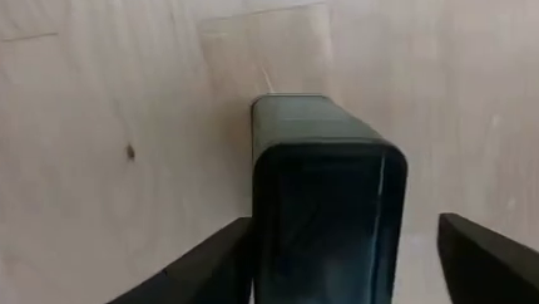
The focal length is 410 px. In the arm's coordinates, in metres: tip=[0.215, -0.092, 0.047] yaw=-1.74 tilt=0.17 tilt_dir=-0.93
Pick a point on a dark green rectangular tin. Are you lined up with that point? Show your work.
Dark green rectangular tin: at (327, 255)
Where the gripper would land: (343, 235)
Error right in the image ≈ -0.008 m
Error up in the image ≈ 0.006 m (measured parallel to the ground, though from here the point appears below the landing spot)
Image right, in the arm's axes = (cos(yaw), sin(yaw)) = (cos(-1.74), sin(-1.74)) = (-0.168, -0.986)
Image up, in the arm's axes = (-sin(yaw), cos(yaw)) = (0.986, -0.168)
Move = error right * image right + error up * image up = -0.008 * (-0.168, -0.986) + 0.006 * (0.986, -0.168) = (0.007, 0.007) m
New position = tip + move = (0.215, -0.092) + (0.007, 0.007) = (0.222, -0.085) m
Distance to move = sqrt(0.007^2 + 0.007^2) = 0.010 m
Lined up (within 0.02 m)? 0.010 < 0.02, so yes
